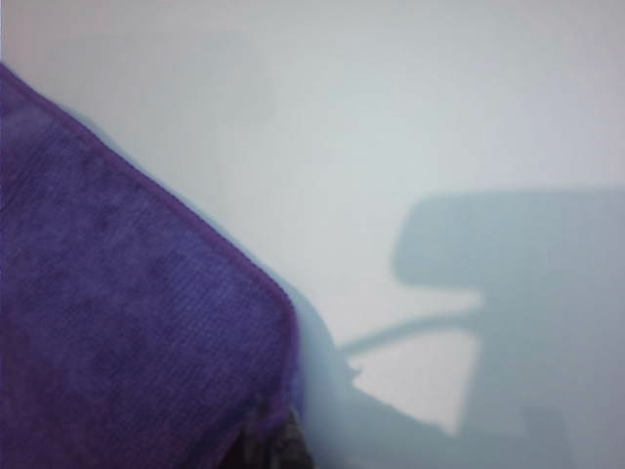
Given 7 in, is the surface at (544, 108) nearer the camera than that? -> Yes
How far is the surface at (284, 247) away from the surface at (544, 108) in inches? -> I get 3 in.
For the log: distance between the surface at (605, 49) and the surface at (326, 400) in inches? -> The distance is about 5 in.
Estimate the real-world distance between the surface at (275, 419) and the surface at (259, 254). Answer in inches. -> About 2 in, straight-line.
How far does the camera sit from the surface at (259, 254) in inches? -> I'd estimate 6 in.
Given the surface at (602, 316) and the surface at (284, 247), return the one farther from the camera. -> The surface at (284, 247).
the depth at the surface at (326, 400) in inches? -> It's 5 in away.
